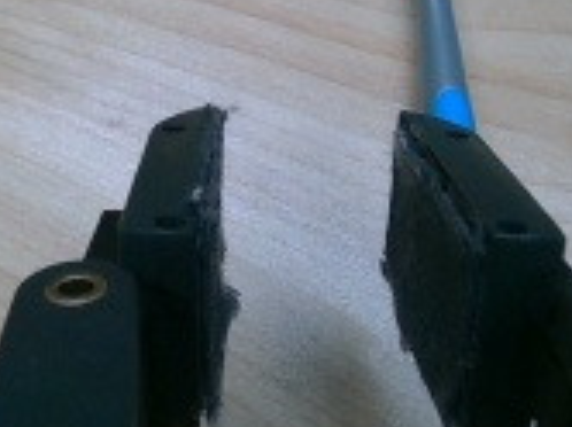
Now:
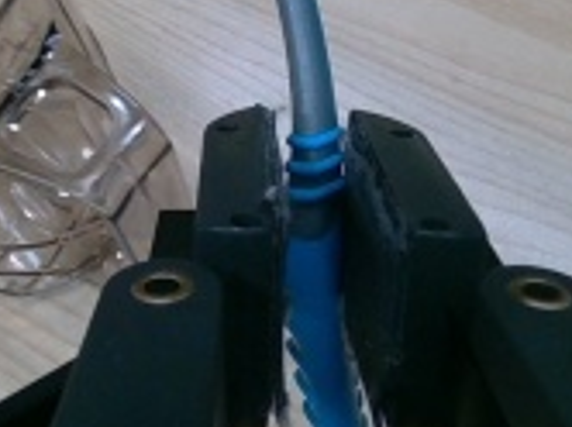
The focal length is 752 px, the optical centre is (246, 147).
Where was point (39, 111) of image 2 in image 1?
out of view
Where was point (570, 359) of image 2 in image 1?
on the gripper
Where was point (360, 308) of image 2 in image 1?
on the gripper
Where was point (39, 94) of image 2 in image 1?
out of view
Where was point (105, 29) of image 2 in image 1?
out of view
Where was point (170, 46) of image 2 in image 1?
out of view
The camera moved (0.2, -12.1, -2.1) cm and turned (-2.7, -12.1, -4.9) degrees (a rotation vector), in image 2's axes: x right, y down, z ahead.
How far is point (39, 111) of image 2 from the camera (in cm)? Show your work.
Same point in image 1: out of view, so can't triangulate
Depth by eye ≈ 14.3 cm
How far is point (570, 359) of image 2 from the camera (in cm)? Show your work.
Same point in image 1: it moves with the camera, so can't triangulate
Depth by eye ≈ 6.3 cm
